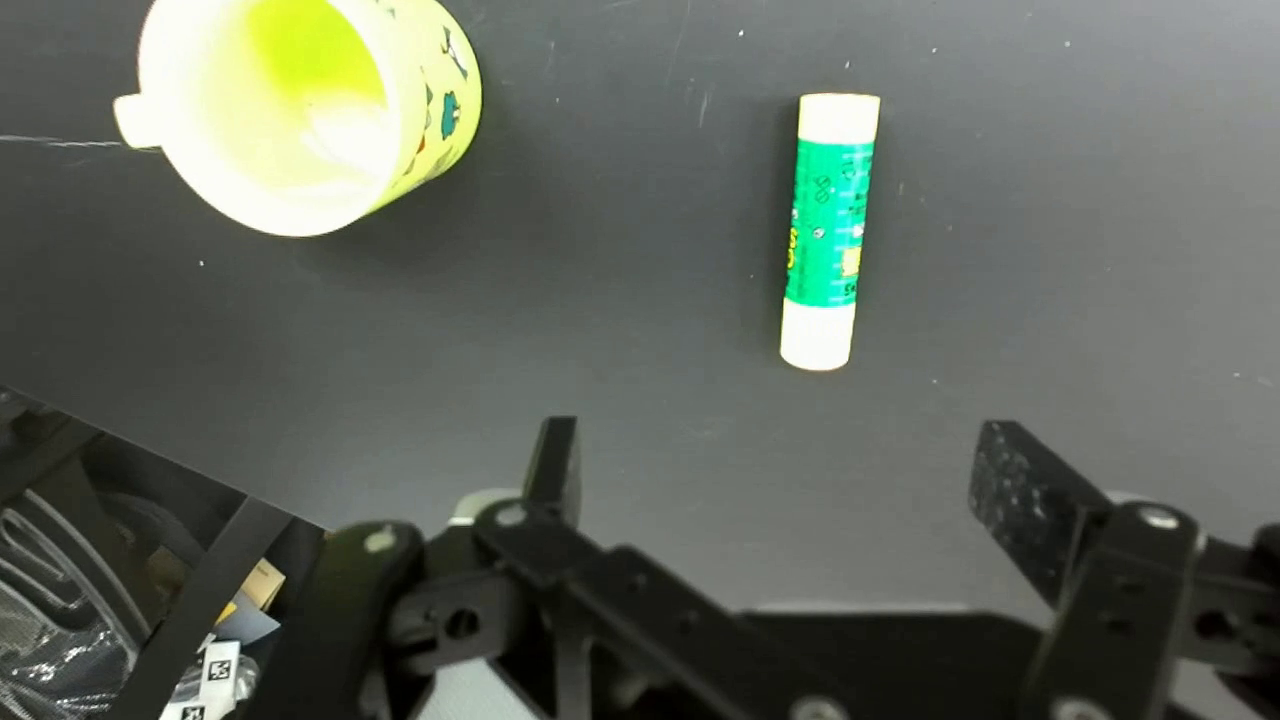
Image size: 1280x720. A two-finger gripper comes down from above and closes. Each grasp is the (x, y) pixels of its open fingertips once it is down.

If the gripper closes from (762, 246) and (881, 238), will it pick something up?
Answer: Yes

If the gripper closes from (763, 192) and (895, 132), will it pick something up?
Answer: Yes

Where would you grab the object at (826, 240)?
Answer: [[765, 232], [879, 233]]

